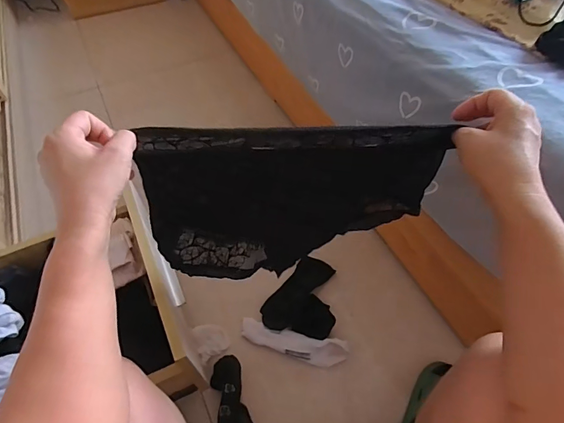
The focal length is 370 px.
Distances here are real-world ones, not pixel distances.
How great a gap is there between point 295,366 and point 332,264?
0.238m

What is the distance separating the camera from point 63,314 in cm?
27.6

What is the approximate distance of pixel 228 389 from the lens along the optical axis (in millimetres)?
678

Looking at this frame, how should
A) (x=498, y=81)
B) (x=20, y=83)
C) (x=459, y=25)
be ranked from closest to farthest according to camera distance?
1. (x=498, y=81)
2. (x=459, y=25)
3. (x=20, y=83)

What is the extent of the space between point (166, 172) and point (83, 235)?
0.130 meters

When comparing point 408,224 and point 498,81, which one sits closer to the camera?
point 498,81

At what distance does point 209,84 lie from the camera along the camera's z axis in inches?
58.06

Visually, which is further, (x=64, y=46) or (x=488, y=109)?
(x=64, y=46)

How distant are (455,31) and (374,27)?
130 mm

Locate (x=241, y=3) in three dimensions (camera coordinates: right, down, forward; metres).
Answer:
(-0.123, -0.623, 1.113)

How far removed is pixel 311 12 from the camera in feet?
2.546

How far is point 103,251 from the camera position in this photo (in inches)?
12.17

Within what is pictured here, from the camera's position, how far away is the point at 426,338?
746mm

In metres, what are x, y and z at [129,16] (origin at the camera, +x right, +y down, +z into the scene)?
(-0.688, -0.877, 1.667)

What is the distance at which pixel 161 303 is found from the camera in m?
0.516

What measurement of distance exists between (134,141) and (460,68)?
45.6 centimetres

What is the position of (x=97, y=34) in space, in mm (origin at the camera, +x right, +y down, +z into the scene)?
(-802, -771, 1613)

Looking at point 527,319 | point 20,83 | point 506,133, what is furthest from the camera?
point 20,83

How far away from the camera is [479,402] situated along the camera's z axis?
315 mm

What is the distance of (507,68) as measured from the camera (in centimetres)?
51.1

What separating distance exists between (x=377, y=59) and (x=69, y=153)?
52.3cm

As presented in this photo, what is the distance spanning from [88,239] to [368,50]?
0.566 metres

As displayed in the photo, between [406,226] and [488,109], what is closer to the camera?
[488,109]
